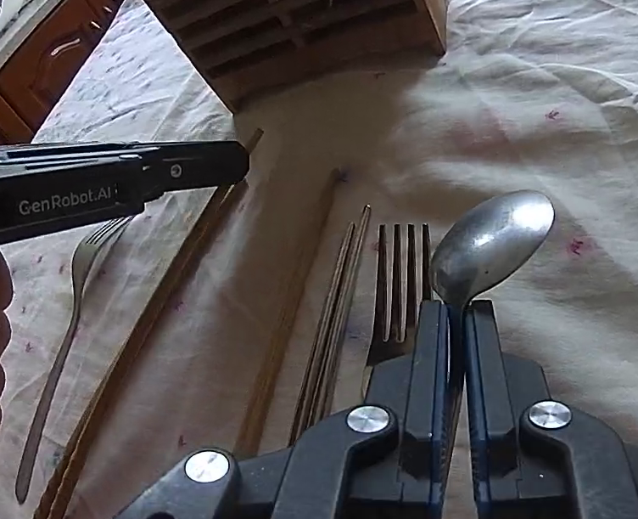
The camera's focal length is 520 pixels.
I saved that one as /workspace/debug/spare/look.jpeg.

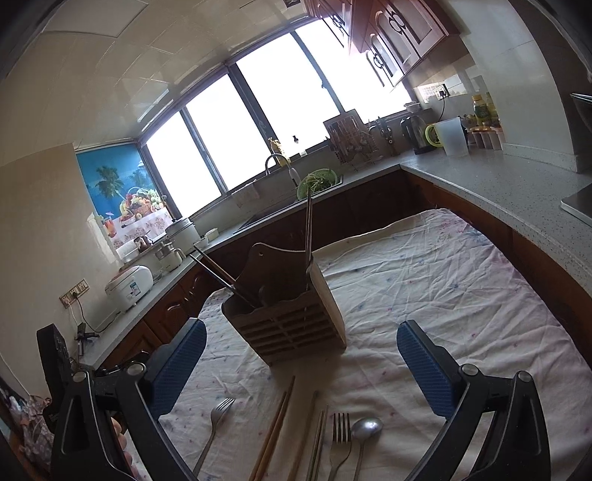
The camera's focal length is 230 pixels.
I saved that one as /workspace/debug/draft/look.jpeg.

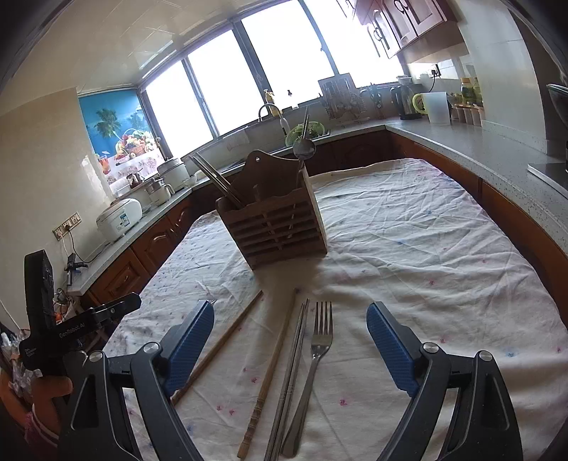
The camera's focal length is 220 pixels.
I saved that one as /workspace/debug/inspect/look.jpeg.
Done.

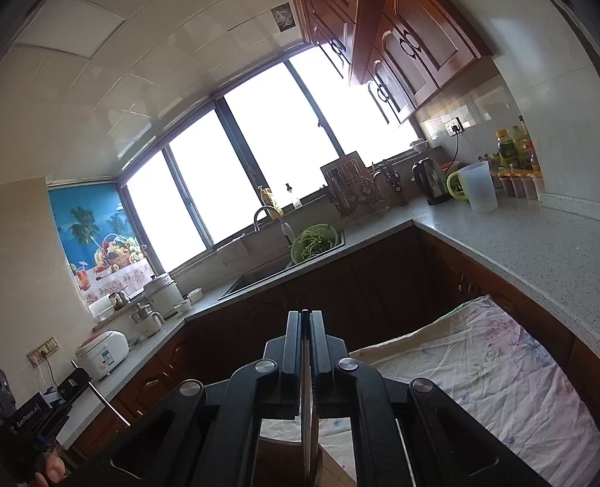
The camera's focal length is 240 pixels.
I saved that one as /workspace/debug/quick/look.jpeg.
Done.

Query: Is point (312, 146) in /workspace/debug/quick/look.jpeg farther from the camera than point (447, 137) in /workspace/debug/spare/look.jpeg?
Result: yes
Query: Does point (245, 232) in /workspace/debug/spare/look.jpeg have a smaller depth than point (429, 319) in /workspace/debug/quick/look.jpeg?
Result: yes
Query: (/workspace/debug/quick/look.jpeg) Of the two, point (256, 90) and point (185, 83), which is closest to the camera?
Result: point (185, 83)
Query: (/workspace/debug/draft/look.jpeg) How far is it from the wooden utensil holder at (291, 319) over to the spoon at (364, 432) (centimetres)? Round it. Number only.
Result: 18
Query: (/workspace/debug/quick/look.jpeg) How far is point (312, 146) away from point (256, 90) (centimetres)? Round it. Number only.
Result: 70
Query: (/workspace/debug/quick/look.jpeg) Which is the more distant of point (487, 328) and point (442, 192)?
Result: point (442, 192)
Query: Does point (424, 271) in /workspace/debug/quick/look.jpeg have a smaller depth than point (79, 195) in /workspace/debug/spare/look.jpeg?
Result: no
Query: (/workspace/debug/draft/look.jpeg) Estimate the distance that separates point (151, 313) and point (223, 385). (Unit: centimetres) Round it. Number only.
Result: 96
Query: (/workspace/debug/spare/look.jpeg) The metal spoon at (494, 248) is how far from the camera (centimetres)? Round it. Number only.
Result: 11
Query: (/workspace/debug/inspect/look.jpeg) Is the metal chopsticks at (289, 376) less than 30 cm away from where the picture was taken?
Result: yes
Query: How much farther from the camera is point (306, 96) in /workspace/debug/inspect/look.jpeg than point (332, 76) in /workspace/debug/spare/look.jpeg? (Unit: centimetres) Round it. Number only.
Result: 134
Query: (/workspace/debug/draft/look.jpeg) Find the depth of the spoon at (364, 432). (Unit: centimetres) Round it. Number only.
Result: 18
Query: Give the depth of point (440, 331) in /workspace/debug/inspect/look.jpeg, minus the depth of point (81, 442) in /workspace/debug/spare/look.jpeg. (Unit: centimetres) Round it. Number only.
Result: -6
